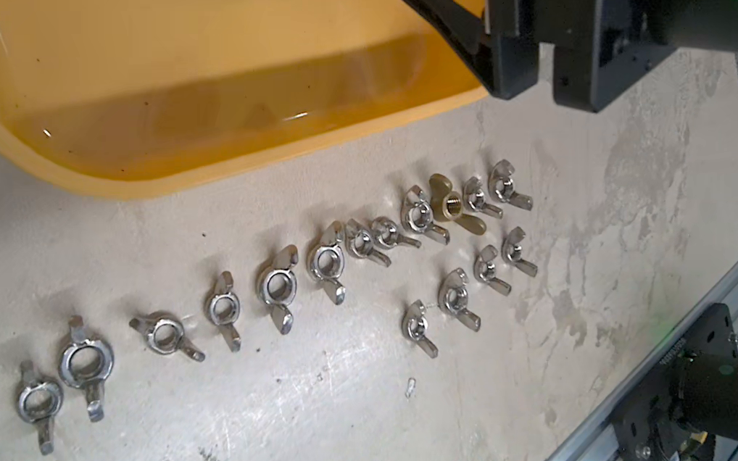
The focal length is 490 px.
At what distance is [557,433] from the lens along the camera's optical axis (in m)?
0.366

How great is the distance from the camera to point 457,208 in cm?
30.6

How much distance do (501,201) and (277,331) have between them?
175mm

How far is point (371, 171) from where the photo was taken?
11.03 inches

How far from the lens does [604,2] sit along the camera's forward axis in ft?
0.438

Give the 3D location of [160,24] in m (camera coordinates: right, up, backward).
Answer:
(-0.094, 0.087, -0.218)

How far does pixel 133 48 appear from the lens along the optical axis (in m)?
0.211

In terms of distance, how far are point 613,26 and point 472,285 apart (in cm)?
20.3

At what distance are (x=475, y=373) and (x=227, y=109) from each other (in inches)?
8.57

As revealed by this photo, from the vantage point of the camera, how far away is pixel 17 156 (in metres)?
0.139

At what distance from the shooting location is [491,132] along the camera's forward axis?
0.332 m

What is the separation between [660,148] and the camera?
448mm

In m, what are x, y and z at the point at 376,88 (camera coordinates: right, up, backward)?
(0.004, 0.076, -0.277)

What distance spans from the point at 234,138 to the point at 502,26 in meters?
0.134

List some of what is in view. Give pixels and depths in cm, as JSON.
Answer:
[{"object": "worktop", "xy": [289, 441], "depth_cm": 25.2}]

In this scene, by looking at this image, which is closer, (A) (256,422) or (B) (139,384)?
(B) (139,384)

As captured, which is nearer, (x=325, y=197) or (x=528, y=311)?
(x=325, y=197)

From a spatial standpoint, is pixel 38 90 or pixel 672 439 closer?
pixel 38 90
